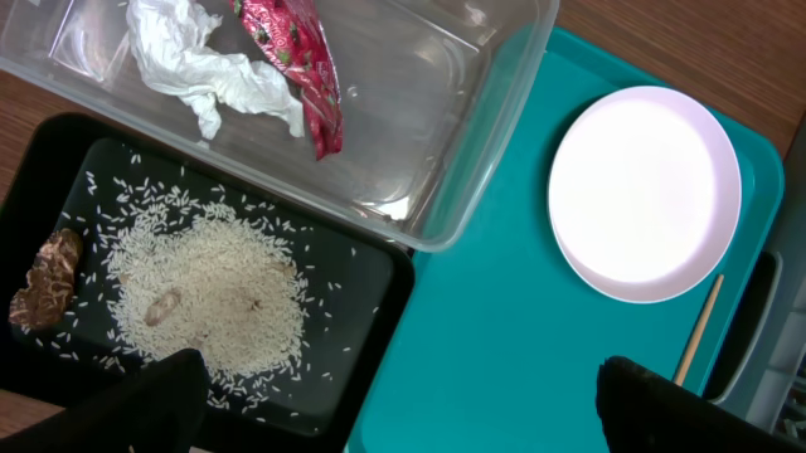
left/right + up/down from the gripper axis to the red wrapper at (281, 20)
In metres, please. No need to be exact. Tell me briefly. The gripper should go 0.09 m left and 0.08 m up.
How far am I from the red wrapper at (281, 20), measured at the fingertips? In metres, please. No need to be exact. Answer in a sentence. From the fingertips, the distance to the red wrapper at (281, 20) comes to 0.27 m.
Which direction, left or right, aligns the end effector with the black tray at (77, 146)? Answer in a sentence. To line up with the black tray at (77, 146), the gripper must shift left.
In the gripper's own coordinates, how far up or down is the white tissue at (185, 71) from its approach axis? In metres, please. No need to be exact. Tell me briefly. It's 0.05 m up.
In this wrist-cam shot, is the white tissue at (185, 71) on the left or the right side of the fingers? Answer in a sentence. Horizontally, the white tissue at (185, 71) is offset from the gripper to the left.
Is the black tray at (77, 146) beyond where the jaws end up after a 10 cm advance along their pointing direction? yes
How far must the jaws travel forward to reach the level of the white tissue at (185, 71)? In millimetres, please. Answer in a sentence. The forward distance from the fingertips along the approach axis to the white tissue at (185, 71) is 211 mm.
